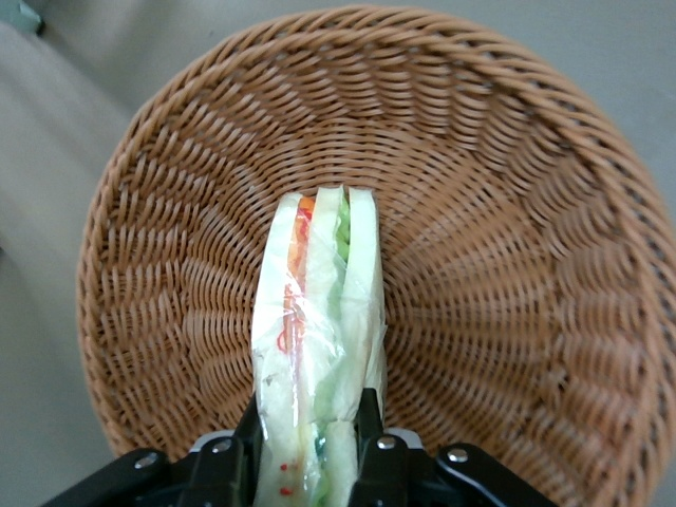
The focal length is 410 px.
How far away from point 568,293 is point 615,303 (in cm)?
2.8

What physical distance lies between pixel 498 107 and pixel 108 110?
0.257m

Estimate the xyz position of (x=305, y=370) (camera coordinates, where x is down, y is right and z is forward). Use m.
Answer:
(0.040, -0.013, 0.148)

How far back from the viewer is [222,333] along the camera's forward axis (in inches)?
10.03

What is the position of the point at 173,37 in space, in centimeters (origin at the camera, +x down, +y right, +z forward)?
(-14.7, -11.0, 26.9)

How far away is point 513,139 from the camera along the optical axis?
7.35 inches

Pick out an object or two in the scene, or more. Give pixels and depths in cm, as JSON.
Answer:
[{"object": "sandwich", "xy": [317, 349], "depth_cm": 15.2}]

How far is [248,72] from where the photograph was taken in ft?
0.656

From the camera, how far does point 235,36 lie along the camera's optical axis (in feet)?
0.637

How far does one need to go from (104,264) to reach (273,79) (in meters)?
0.138

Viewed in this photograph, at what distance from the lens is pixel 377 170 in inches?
8.88

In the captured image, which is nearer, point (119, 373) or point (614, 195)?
point (614, 195)

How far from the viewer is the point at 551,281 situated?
0.207m

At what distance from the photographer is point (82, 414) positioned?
0.307m

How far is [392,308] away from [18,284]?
291 mm

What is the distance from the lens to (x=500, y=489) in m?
0.093

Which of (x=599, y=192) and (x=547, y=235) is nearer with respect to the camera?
(x=599, y=192)

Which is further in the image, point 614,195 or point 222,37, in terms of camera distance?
point 222,37
